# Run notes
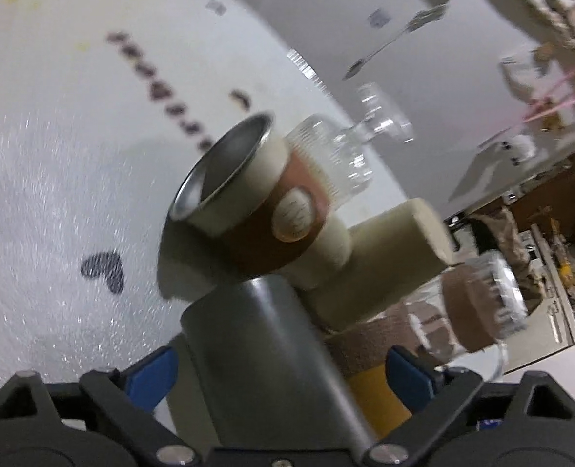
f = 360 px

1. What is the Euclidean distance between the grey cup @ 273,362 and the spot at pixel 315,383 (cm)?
1.8
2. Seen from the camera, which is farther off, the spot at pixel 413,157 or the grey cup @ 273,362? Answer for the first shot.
spot at pixel 413,157
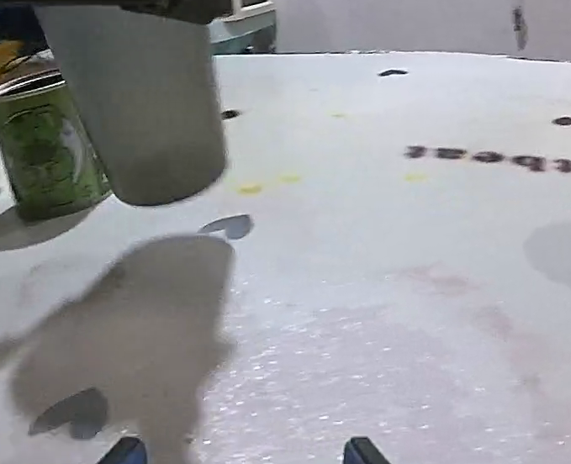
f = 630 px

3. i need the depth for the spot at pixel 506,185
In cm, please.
35.1
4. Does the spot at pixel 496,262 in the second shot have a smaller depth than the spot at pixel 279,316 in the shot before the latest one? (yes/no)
no
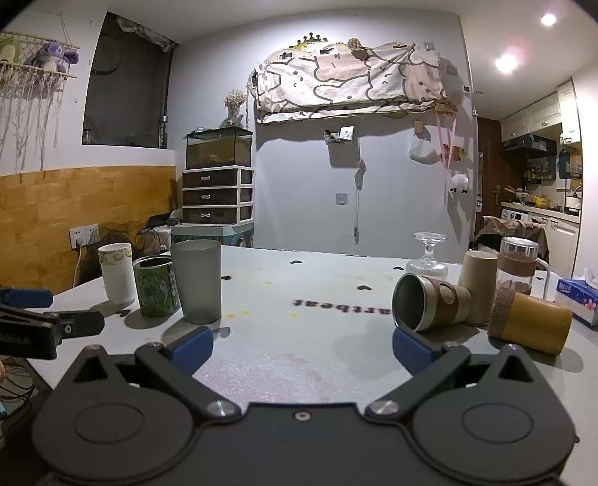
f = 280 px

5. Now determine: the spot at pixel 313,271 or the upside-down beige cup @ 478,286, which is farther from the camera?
spot at pixel 313,271
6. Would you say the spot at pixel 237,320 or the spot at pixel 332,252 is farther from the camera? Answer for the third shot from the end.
spot at pixel 332,252
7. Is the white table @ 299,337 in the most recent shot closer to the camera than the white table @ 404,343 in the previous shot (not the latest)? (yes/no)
no
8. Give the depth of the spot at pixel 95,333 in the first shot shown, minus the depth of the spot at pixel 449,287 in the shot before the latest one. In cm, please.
-10.7
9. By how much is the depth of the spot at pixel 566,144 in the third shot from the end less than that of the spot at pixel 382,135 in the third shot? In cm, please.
34.4
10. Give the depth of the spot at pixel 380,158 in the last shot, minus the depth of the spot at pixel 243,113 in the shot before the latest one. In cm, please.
69.0
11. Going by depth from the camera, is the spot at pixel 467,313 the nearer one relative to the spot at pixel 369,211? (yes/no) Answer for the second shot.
yes
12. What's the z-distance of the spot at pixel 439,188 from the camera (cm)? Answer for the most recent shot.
118.9
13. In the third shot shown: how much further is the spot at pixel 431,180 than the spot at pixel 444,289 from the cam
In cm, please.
85.1
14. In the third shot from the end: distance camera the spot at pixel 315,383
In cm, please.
12.6
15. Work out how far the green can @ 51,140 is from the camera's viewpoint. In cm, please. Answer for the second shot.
36.0
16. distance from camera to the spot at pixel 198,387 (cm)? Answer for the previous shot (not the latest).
21.8
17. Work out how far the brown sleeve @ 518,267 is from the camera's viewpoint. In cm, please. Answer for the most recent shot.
35.1
